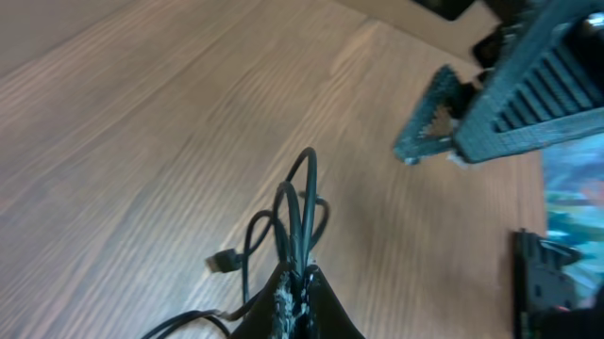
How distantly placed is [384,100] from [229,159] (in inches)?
12.09

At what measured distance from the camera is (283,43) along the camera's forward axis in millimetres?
584

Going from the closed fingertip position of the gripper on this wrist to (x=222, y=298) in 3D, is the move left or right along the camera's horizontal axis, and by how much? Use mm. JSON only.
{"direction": "left", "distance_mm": 85}

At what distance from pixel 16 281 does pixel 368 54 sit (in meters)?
0.634

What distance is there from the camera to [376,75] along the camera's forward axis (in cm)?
59.5

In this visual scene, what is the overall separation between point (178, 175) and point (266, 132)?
140mm

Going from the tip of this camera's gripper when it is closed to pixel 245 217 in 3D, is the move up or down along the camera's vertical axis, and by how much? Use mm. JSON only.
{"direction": "down", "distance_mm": 25}

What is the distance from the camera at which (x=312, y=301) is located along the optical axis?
6.8 centimetres

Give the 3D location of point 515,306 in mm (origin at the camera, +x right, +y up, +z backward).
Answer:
(279, -179, -398)

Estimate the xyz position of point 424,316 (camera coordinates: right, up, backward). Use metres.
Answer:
(0.145, -0.177, -0.365)

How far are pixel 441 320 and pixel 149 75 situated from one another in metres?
0.529

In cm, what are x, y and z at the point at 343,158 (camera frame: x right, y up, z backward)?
(6.1, 1.7, -46.6)

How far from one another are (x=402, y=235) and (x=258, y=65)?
0.366 m

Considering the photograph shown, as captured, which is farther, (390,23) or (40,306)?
(390,23)

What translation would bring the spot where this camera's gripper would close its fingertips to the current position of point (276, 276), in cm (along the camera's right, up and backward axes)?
(-0.6, 0.5, 1.4)

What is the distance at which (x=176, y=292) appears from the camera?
1.052ft

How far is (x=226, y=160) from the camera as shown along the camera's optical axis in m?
0.419

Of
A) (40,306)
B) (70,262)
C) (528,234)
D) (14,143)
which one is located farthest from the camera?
(528,234)

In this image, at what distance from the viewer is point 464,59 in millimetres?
700

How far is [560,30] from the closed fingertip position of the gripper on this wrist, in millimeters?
133

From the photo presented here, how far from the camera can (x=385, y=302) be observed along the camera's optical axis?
14.31 inches

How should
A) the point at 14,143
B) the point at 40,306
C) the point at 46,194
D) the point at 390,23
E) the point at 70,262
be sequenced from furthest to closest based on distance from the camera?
the point at 390,23, the point at 14,143, the point at 46,194, the point at 70,262, the point at 40,306

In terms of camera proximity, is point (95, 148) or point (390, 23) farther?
point (390, 23)

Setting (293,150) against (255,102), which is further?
(255,102)

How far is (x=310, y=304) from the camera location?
0.068 meters

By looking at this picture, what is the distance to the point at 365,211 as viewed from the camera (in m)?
0.426

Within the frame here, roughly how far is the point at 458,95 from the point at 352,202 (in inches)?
9.08
